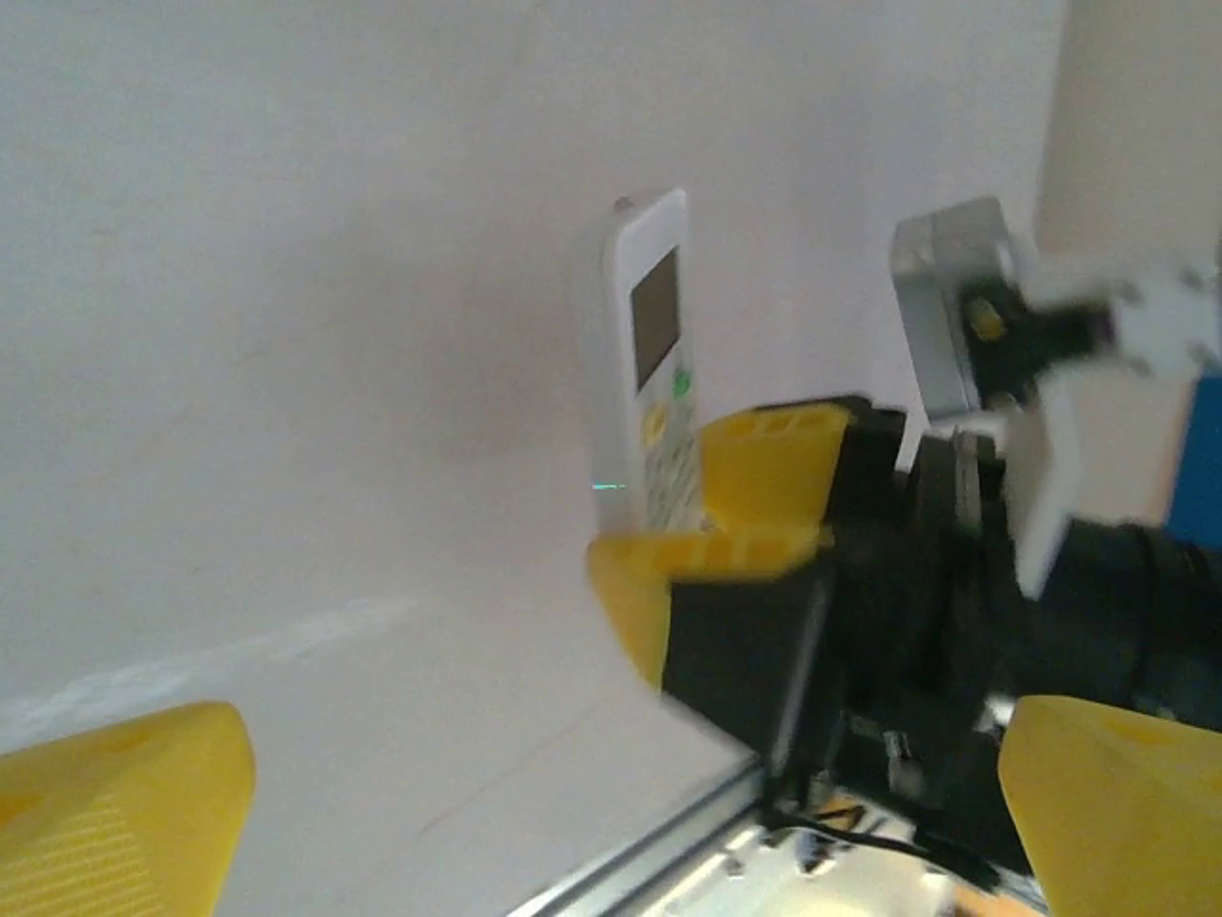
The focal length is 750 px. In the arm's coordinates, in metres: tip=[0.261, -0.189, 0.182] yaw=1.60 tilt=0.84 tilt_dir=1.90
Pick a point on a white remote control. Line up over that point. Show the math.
White remote control: at (625, 268)
Going straight down, the gripper lands at: (185, 498)
Offset right in the image ≈ 0.070 m
Offset up in the image ≈ 0.059 m
Image right, in the arm's axes = (cos(yaw), sin(yaw)) = (cos(1.60), sin(1.60)) = (-0.029, 1.000)
Image up, in the arm's axes = (-sin(yaw), cos(yaw)) = (-1.000, -0.029)
Move = offset right × image right + offset up × image up = 0.070 × (-0.029, 1.000) + 0.059 × (-1.000, -0.029) = (-0.061, 0.068) m
Goal = tip + move = (0.261, -0.189) + (-0.061, 0.068) = (0.200, -0.121) m
Distance to move = √((-0.061)² + 0.068²) = 0.091 m
Lined up before the move (within 0.02 m)? 0.091 ≥ 0.02, so no
